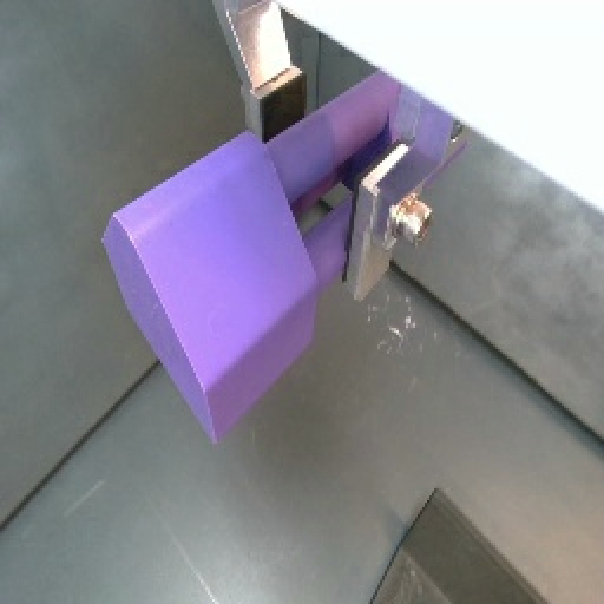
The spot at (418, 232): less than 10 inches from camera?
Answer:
yes
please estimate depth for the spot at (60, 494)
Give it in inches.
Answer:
Somewhere near 10.4 inches.
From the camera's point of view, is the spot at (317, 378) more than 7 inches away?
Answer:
yes
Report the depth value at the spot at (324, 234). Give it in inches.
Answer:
That's 5.6 inches.
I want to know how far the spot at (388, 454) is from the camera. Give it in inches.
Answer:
I'd say 11.0 inches.
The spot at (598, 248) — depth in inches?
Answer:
The depth is 10.8 inches.
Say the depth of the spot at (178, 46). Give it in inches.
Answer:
The camera is 11.5 inches from the spot at (178, 46).
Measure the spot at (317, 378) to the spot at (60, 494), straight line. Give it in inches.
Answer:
I'd say 7.9 inches.
